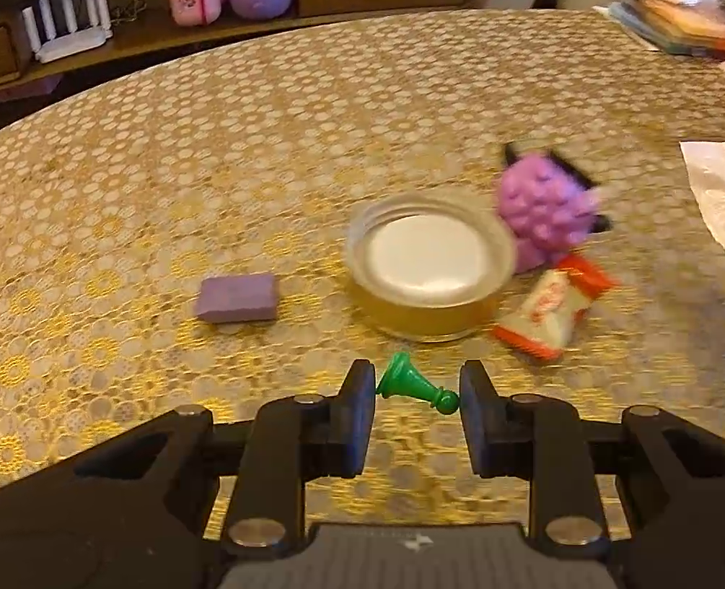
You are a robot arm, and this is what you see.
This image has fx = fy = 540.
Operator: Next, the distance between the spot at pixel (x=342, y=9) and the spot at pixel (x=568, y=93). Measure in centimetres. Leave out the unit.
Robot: 119.0
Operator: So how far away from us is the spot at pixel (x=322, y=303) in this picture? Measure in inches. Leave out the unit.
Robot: 9.8
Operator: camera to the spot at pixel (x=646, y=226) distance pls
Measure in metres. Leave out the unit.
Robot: 0.281
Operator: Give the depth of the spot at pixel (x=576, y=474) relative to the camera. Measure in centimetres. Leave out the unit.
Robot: 7.3
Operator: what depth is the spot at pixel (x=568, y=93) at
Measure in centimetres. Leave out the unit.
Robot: 39.3
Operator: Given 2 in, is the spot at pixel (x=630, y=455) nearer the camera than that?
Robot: no
